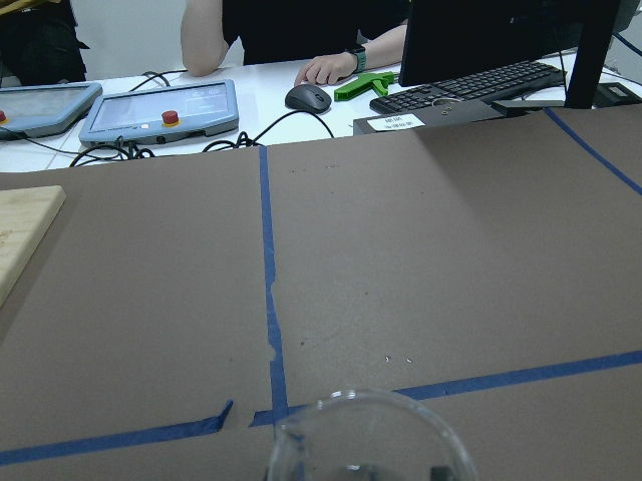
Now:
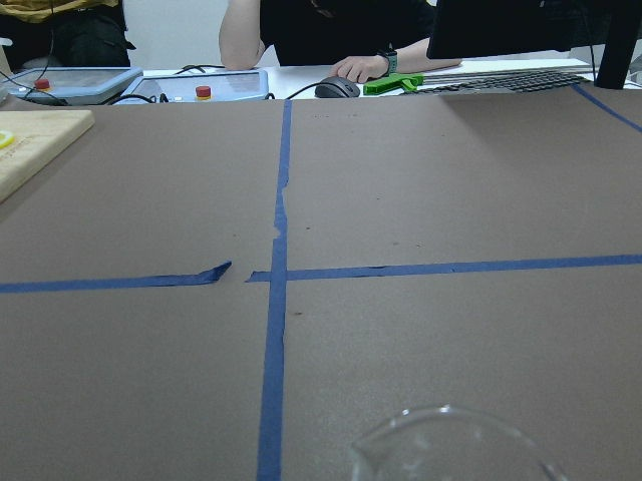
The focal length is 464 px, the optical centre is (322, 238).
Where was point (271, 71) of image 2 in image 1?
[238, 76]
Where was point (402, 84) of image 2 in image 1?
[373, 85]
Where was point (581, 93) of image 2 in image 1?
[554, 120]
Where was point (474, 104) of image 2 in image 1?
[450, 141]
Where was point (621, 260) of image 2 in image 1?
[600, 363]
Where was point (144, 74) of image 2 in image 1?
[104, 91]
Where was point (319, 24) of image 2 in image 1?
[282, 19]
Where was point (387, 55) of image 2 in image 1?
[355, 52]
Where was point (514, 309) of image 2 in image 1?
[505, 441]
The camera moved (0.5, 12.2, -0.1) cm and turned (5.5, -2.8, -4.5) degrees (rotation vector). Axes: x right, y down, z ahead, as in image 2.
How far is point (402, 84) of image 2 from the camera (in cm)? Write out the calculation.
Match in image 1: (373, 85)
Lens distortion: small
Without the rotation = (373, 85) rotated by (-5.5, 2.8, 4.5) degrees = (404, 137)
Disparity in y = 137 - 84 = 53 px
Pixels from centre = 137 - 238 = -101 px
Depth = (focal length * move down - pixels from centre * move ahead) / disparity = (464 * 12.2 - (-101) * (-0.1)) / 53 = (5660.8 - 10.1) / 53 = 5650.7 / 53 = 106.6 cm
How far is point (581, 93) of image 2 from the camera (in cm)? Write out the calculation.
Match in image 1: (554, 120)
Lens distortion: small
Without the rotation = (554, 120) rotated by (-5.5, 2.8, 4.5) degrees = (586, 183)
Disparity in y = 183 - 93 = 90 px
Pixels from centre = 183 - 238 = -55 px
Depth = (focal length * move down - pixels from centre * move ahead) / disparity = (464 * 12.2 - (-55) * (-0.1)) / 90 = (5660.8 - 5.5) / 90 = 5655.3 / 90 = 62.8 cm
